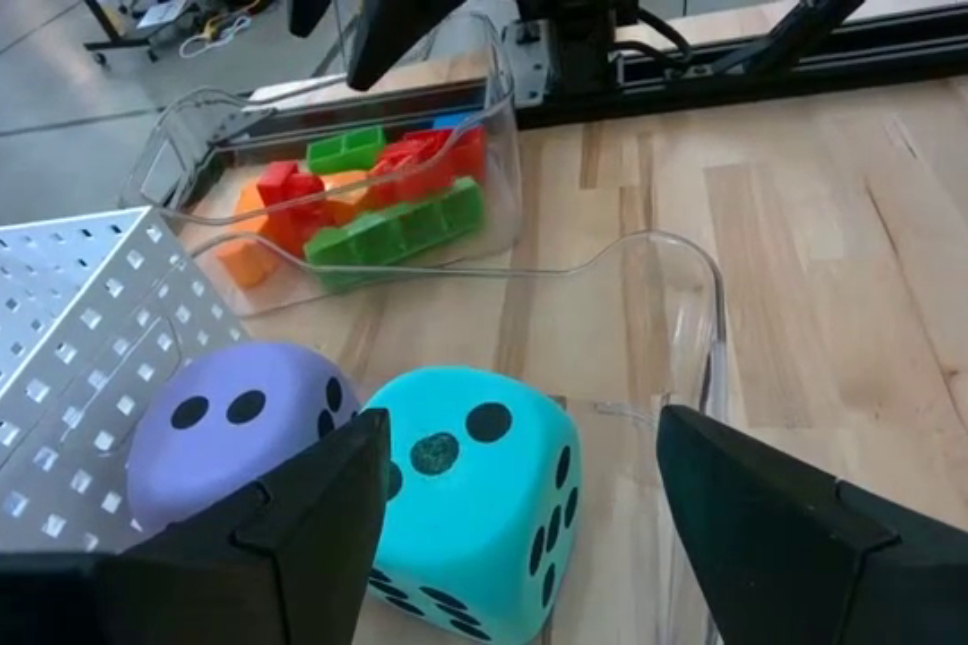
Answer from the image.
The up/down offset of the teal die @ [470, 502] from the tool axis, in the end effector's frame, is 6cm down.
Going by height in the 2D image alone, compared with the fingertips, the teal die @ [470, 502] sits lower.
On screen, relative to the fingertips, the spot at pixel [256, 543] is lower.
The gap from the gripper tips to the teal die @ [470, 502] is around 9cm.
